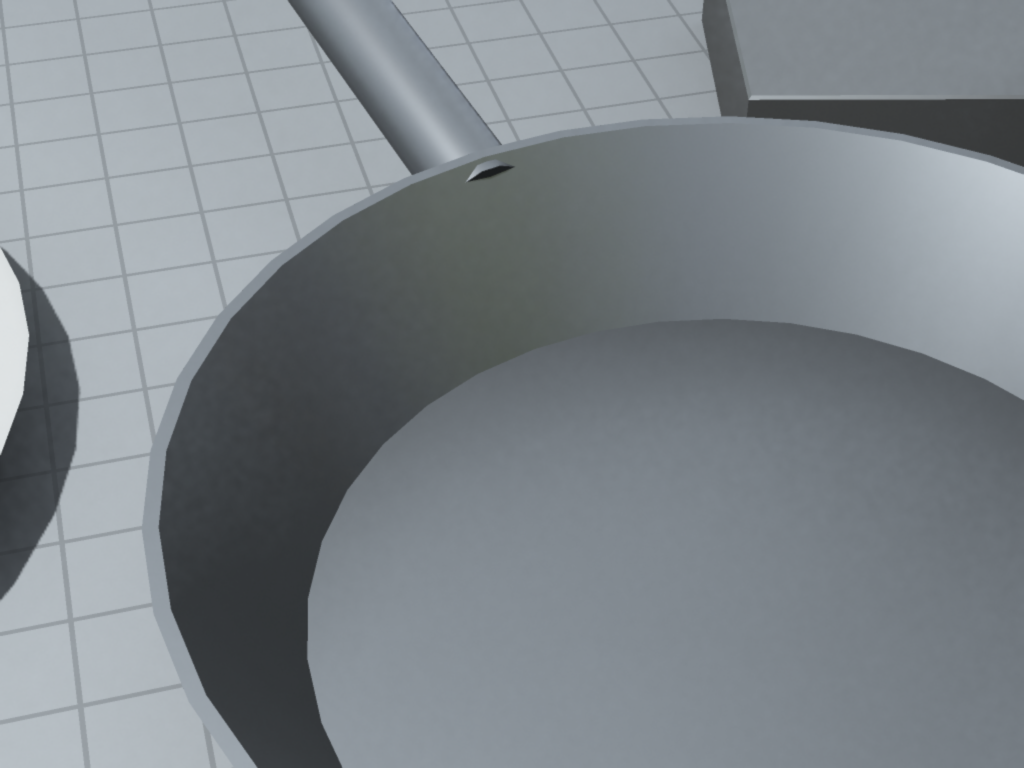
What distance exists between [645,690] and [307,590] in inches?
2.85

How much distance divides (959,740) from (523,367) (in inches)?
5.36

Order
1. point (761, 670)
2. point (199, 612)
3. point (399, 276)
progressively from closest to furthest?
1. point (199, 612)
2. point (761, 670)
3. point (399, 276)

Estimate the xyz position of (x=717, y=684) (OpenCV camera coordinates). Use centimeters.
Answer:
(4.0, 5.9, 33.9)

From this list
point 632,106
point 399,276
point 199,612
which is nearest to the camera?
point 199,612

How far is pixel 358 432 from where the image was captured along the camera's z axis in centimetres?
38.4

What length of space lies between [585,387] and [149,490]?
0.121 meters

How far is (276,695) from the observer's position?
12.50 inches

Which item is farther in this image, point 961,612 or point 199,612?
point 961,612

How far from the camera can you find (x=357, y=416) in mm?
385

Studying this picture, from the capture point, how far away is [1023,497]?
1.243ft

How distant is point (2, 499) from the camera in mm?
382

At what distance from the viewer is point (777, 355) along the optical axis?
41.5 cm

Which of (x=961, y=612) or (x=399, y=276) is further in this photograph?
(x=399, y=276)

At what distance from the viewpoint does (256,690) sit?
309 mm

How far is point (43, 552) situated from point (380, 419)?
7.8 centimetres

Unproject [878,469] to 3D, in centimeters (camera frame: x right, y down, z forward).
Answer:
(8.1, 1.9, 38.5)

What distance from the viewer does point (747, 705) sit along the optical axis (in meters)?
0.335

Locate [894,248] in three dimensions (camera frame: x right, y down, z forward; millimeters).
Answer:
(92, -32, 415)

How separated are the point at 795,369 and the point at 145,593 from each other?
6.26 inches

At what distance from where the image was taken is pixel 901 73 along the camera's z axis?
1.508 ft

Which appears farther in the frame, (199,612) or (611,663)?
(611,663)

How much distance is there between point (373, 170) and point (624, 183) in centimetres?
9.2
